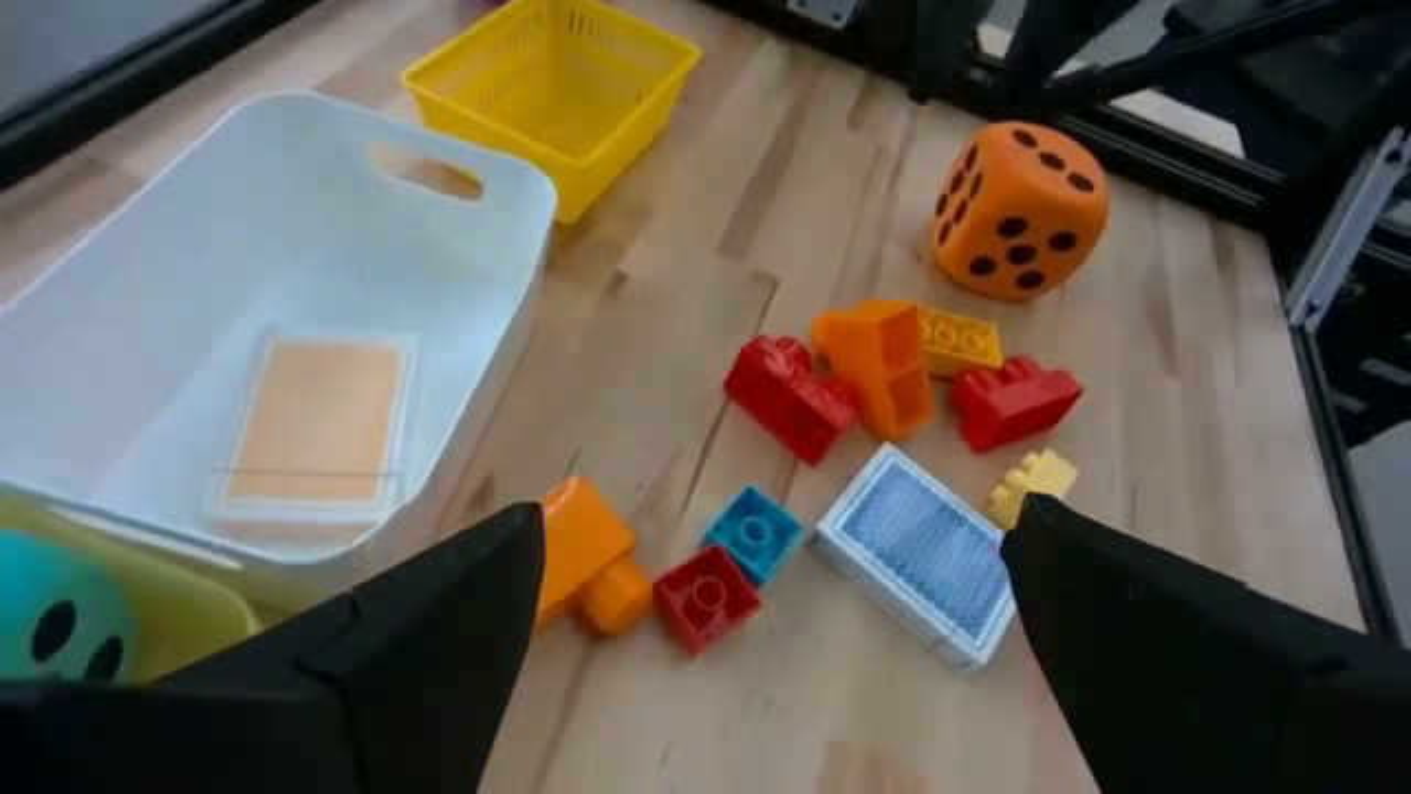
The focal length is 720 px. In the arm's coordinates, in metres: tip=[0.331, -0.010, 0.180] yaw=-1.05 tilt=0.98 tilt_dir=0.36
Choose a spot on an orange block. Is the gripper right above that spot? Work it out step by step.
Orange block: pixel (596, 576)
Where the gripper would land: (618, 748)
Gap right in the image ~ -0.015 m
Gap up in the image ~ 0.056 m
Image right, in the arm's axes = (cos(yaw), sin(yaw)) = (cos(-1.05), sin(-1.05)) = (0.498, -0.867)
Image up, in the arm's axes = (-sin(yaw), cos(yaw)) = (0.867, 0.498)
Move = gap right * image right + gap up * image up = -0.015 * (0.498, -0.867) + 0.056 * (0.867, 0.498) = (0.041, 0.041) m
Target = tip + move = (0.331, -0.010) + (0.041, 0.041) = (0.372, 0.031) m
Distance to move = sqrt(0.041**2 + 0.041**2) = 0.058 m
Lined up (within 0.02 m)? 0.058 >= 0.02, so no
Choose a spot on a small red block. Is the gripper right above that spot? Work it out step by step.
Small red block: pixel (702, 594)
Where the gripper would land: (618, 748)
Gap right in the image ~ 0.029 m
Gap up in the image ~ 0.057 m
Image right, in the arm's axes = (cos(yaw), sin(yaw)) = (cos(-1.05), sin(-1.05)) = (0.498, -0.867)
Image up, in the arm's axes = (-sin(yaw), cos(yaw)) = (0.867, 0.498)
Move = gap right * image right + gap up * image up = 0.029 * (0.498, -0.867) + 0.057 * (0.867, 0.498) = (0.064, 0.003) m
Target = tip + move = (0.331, -0.010) + (0.064, 0.003) = (0.395, -0.007) m
Distance to move = sqrt(0.064**2 + 0.003**2) = 0.064 m
Lined up (within 0.02 m)? 0.064 >= 0.02, so no
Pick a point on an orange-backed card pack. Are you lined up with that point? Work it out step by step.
Orange-backed card pack: pixel (305, 481)
Where the gripper would land: (618, 748)
Gap right in the image ~ -0.129 m
Gap up in the image ~ 0.084 m
Image right, in the arm's axes = (cos(yaw), sin(yaw)) = (cos(-1.05), sin(-1.05)) = (0.498, -0.867)
Image up, in the arm's axes = (-sin(yaw), cos(yaw)) = (0.867, 0.498)
Move = gap right * image right + gap up * image up = -0.129 * (0.498, -0.867) + 0.084 * (0.867, 0.498) = (0.009, 0.154) m
Target = tip + move = (0.331, -0.010) + (0.009, 0.154) = (0.340, 0.144) m
Distance to move = sqrt(0.009**2 + 0.154**2) = 0.154 m
Lined up (within 0.02 m)? 0.154 >= 0.02, so no
